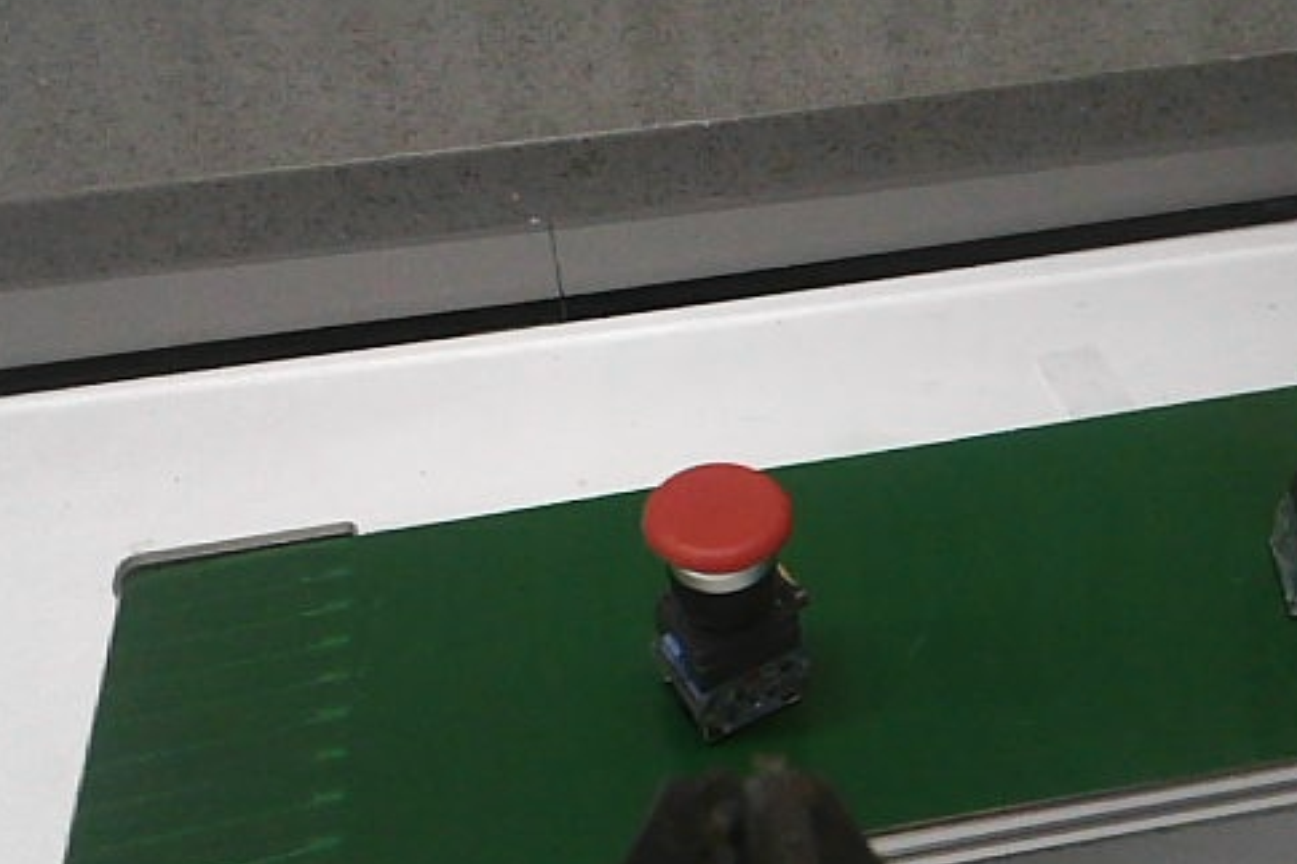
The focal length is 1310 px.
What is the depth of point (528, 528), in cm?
43.8
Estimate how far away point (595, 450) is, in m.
0.57
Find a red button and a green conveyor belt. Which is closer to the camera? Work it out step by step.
Red button: at (718, 514), depth ≈ 33.2 cm
Green conveyor belt: at (359, 728), depth ≈ 38.2 cm
Comparison: 33.2 < 38.2
Closer to the camera: red button
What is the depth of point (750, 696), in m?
0.37
